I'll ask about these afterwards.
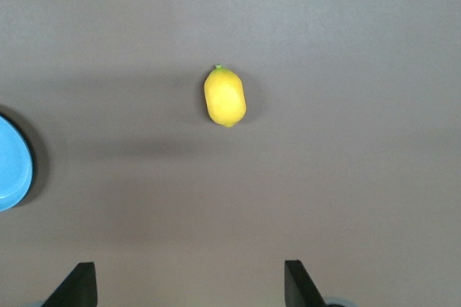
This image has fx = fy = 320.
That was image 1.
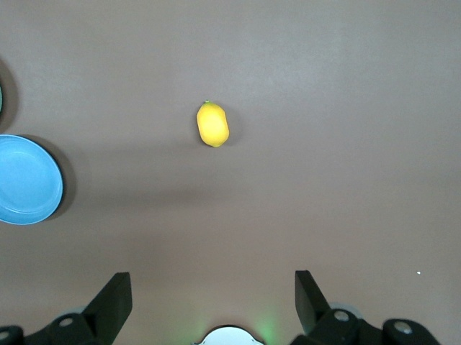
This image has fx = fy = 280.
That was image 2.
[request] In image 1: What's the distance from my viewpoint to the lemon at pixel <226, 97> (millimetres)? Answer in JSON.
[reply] {"answer_mm": 453}
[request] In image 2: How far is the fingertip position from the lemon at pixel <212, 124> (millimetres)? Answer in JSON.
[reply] {"answer_mm": 394}
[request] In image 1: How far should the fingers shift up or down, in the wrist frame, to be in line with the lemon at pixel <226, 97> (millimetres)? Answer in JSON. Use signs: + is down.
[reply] {"down_mm": -98}
